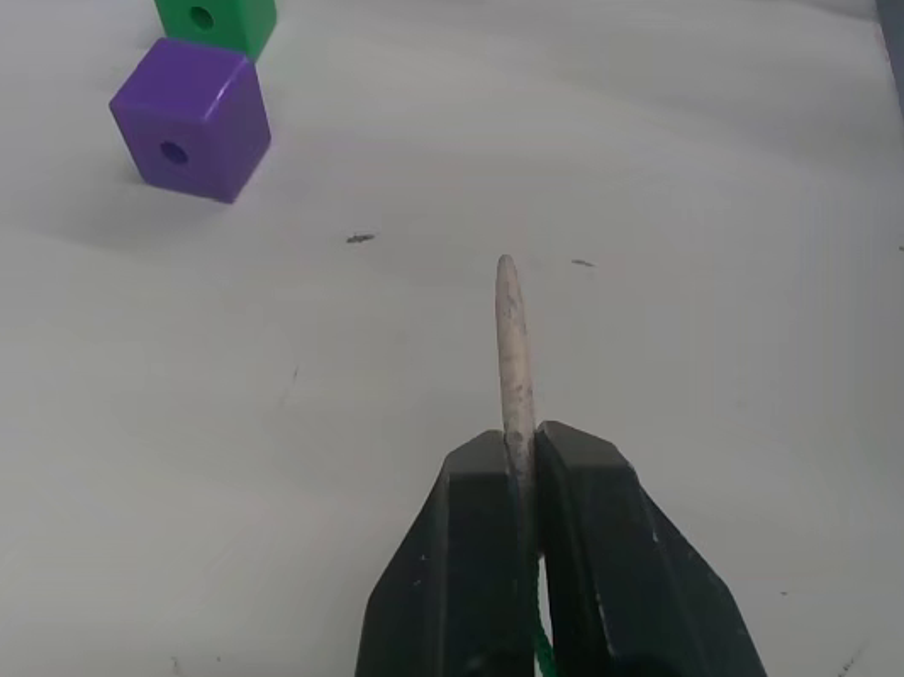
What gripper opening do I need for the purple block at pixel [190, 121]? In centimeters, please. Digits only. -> 4.1
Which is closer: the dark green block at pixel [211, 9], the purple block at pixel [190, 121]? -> purple block
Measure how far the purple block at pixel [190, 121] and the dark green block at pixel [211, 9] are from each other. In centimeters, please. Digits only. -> 6.3
